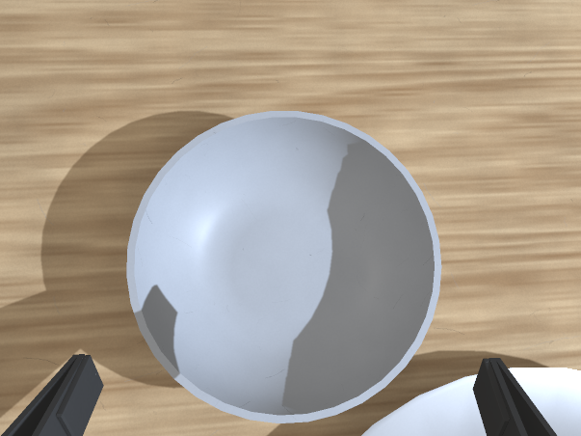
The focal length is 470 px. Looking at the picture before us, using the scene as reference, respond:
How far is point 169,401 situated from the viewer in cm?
21.3

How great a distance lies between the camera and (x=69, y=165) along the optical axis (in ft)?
0.77

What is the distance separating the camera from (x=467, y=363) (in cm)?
22.2

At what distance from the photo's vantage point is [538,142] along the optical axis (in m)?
0.25

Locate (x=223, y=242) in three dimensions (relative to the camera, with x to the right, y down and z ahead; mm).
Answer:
(-32, 12, 226)

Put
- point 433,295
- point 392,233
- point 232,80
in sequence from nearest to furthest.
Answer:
point 433,295
point 392,233
point 232,80

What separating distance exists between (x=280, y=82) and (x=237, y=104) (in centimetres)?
2.6

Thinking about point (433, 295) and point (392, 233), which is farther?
point (392, 233)

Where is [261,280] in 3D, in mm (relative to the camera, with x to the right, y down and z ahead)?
(-14, 29, 223)

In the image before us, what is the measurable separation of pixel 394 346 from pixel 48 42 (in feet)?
0.74

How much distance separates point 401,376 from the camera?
220mm

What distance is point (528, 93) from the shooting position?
0.839 feet

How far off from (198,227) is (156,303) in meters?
0.04

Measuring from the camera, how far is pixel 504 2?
0.27 metres

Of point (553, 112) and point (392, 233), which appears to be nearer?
point (392, 233)

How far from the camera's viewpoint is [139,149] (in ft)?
0.78

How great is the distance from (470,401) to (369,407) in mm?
45
